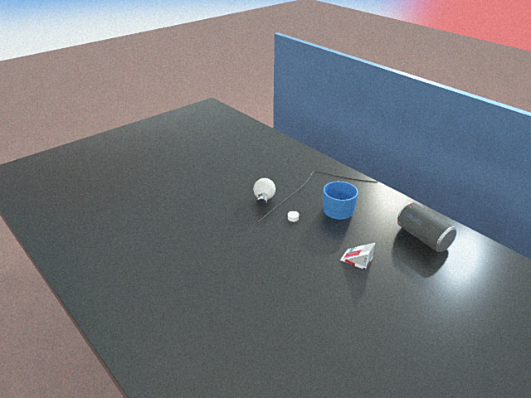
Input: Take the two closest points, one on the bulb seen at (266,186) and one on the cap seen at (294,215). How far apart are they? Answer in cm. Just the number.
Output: 6.0
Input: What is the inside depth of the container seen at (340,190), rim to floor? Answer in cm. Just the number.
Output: 5.1
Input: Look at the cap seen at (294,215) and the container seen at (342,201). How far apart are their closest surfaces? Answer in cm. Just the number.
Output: 6.8
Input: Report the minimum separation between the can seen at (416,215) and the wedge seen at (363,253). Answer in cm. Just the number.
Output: 11.7
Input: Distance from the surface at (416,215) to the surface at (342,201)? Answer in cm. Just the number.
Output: 17.2
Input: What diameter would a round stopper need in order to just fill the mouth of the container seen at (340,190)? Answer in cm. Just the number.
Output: 7.9
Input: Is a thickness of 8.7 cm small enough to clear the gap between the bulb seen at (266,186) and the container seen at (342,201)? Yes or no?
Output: Yes
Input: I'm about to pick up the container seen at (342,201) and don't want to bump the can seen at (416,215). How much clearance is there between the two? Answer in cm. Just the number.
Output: 10.6
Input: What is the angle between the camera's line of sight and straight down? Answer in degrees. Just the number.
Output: 55
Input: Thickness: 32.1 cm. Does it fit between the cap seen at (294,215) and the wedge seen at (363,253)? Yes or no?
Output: No
